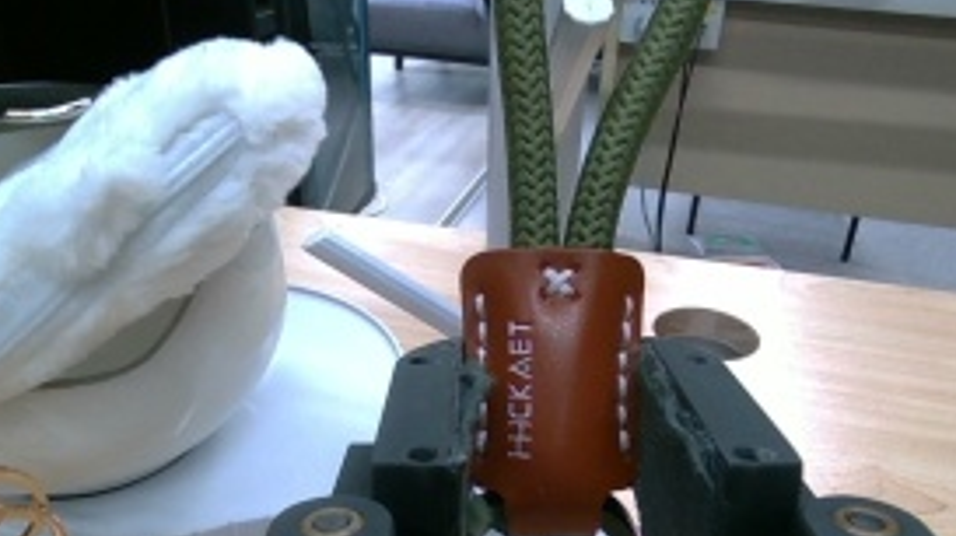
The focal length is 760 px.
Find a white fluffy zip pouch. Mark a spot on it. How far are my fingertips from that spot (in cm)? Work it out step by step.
Where the fingertips would meet: at (552, 408), depth ≈ 11.2 cm
White fluffy zip pouch: at (57, 296), depth ≈ 15.0 cm
Forward = object depth - fingertip depth = 15.0 - 11.2 = 3.8 cm
Right of the fingertips ≈ -9.5 cm
Down from the fingertips ≈ -2.0 cm
Straight-line distance = sqrt(forward^2 + right^2 + down^2) = sqrt(3.8^2 + (-9.5)^2 + (-2.0)^2) = 10.4 cm
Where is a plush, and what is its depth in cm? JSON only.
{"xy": [92, 236], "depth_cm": 14.4}
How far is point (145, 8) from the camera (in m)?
1.217
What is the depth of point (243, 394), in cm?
23.7
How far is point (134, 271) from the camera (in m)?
0.155
